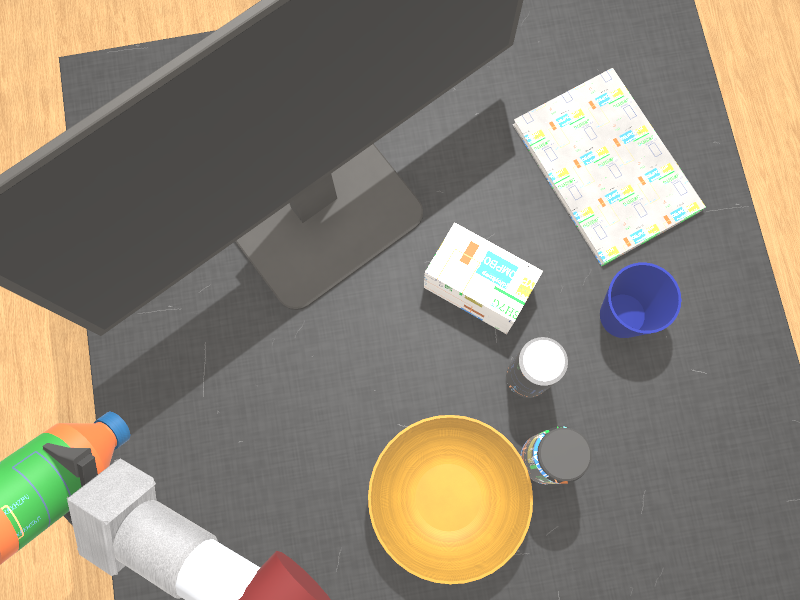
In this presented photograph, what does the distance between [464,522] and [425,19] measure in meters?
0.569

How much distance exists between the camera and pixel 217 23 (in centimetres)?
198.2

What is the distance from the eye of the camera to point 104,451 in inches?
27.04

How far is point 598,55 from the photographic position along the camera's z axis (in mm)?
1137

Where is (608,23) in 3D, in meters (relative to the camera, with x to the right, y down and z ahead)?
(0.283, -0.376, 1.147)

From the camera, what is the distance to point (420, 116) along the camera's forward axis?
112.0 cm

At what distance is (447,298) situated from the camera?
1.052 metres

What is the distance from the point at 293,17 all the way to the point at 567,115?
54.1 centimetres

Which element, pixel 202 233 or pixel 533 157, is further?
pixel 533 157

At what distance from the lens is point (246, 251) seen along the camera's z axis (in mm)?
1072

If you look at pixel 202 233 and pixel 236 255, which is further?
pixel 236 255

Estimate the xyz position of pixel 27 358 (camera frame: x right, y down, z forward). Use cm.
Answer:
(-80.0, 12.6, 181.3)

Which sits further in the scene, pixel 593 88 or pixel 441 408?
pixel 593 88

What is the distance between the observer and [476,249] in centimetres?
99.7

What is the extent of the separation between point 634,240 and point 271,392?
0.492 metres

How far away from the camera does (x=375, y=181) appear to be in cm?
109.1

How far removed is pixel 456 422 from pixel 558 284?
227mm
